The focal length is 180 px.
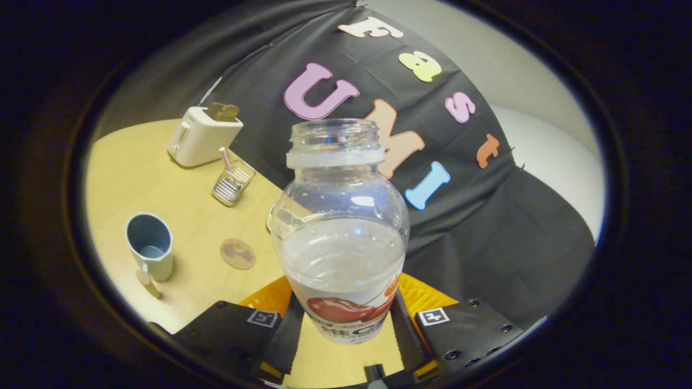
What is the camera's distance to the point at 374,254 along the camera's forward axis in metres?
0.07

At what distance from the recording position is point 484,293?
25.13 inches

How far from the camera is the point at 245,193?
49.7 centimetres

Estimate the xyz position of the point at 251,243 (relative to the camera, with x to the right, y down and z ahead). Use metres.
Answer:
(-0.228, 0.112, 0.351)

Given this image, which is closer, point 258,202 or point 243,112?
point 258,202

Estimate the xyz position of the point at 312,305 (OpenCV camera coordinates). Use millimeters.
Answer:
(-21, 64, 78)

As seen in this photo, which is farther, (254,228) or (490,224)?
(490,224)

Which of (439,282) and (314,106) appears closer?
(314,106)

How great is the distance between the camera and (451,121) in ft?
2.47

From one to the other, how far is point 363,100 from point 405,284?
0.82 m

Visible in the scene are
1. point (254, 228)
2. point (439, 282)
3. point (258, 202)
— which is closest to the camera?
point (254, 228)

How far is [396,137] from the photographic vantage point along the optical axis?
0.77m

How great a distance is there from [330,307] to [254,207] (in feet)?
1.62

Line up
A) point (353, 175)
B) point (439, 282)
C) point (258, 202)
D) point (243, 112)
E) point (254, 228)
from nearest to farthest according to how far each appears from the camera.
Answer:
point (353, 175) < point (254, 228) < point (258, 202) < point (243, 112) < point (439, 282)

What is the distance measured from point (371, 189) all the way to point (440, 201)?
0.97 meters

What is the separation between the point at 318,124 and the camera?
67 millimetres

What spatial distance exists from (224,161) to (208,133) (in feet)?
0.45

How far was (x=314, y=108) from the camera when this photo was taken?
0.68 m

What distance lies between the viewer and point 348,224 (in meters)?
0.07

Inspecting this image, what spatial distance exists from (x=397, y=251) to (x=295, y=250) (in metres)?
0.05

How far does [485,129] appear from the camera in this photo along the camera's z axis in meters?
0.79

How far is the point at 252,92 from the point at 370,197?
935 mm

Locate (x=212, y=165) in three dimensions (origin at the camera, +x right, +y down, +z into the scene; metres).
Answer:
(-0.460, -0.137, 0.449)
